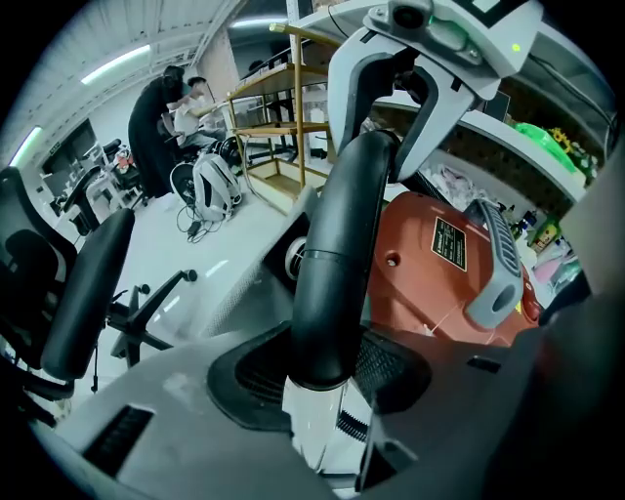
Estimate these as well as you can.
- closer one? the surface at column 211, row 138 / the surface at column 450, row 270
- The surface at column 450, row 270 sits closer.
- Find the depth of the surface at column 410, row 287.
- Estimated at 96 millimetres.
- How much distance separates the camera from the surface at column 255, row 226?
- I'd estimate 813 millimetres.
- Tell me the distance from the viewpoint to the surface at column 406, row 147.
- 86 millimetres from the camera.
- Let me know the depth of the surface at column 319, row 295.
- 69 millimetres.
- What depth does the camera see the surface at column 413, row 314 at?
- Its depth is about 90 millimetres.
